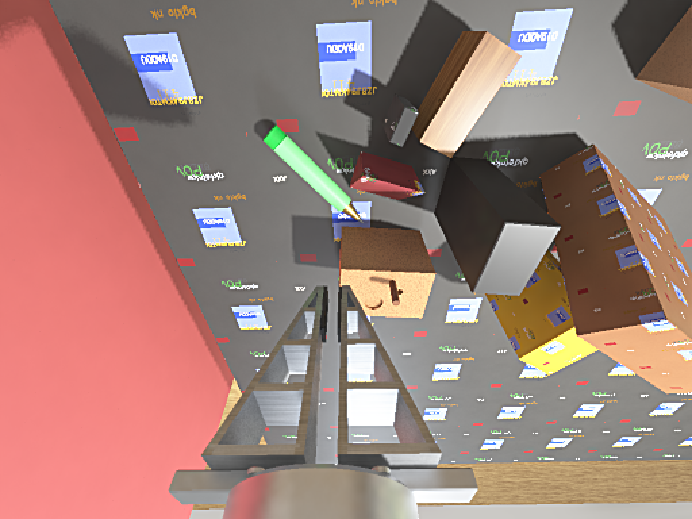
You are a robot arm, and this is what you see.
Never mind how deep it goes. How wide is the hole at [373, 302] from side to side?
0.8 inches.
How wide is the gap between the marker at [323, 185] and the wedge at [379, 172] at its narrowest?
0.3 inches.
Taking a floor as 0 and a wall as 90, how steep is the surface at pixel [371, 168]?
90 deg.
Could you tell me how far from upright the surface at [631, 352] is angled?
68 deg.
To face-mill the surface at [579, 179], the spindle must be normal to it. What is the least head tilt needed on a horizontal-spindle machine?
0 deg.
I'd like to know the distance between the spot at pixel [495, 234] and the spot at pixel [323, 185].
6.4 inches.
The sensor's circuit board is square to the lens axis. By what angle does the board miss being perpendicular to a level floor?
53 deg.
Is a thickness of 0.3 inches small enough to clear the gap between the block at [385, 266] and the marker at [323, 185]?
Yes.
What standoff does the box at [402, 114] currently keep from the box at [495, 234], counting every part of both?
2.5 inches.
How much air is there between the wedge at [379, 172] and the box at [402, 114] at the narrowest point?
1.1 inches.
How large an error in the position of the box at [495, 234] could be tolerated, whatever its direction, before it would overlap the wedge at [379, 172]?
1.4 inches.
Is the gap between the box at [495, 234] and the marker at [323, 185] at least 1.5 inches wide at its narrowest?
Yes.
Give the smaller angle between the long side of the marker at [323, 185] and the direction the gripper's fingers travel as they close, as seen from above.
48 deg.
